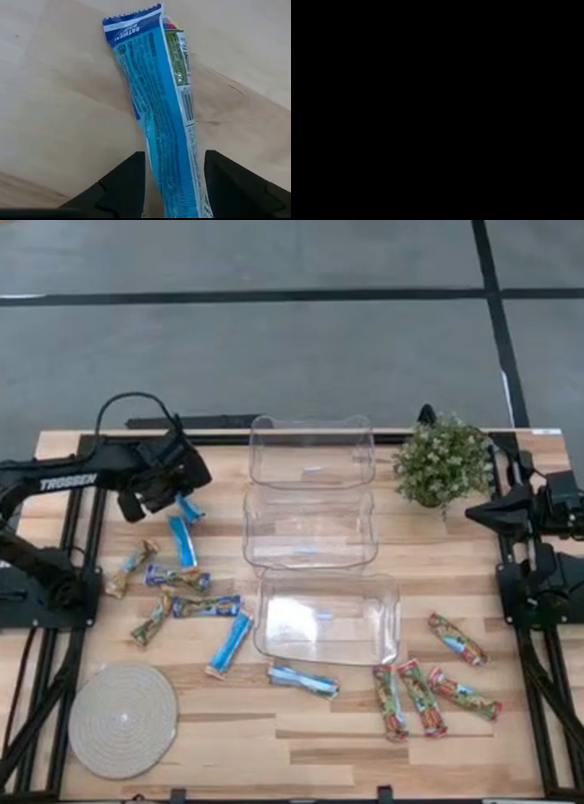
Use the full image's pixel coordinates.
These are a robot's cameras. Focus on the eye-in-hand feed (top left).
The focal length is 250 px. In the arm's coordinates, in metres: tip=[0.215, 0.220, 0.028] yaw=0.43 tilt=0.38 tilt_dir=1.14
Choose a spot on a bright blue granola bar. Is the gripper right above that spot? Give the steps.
Bright blue granola bar: at (164, 117)
Going straight down, the gripper lands at: (164, 153)
Error right in the image ≈ 0.000 m
Error up in the image ≈ 0.017 m
Image right, in the arm's axes = (cos(yaw), sin(yaw)) = (cos(0.43), sin(0.43)) = (0.909, 0.417)
Image up, in the arm's axes = (-sin(yaw), cos(yaw)) = (-0.417, 0.909)
Move = error right × image right + error up × image up = 0.000 × (0.909, 0.417) + 0.017 × (-0.417, 0.909) = (-0.007, 0.015) m
New position = tip + move = (0.215, 0.220) + (-0.007, 0.015) = (0.208, 0.235) m
Distance to move = √((-0.007)² + 0.015²) = 0.017 m
Lined up (within 0.02 m)? 0.017 < 0.02, so yes
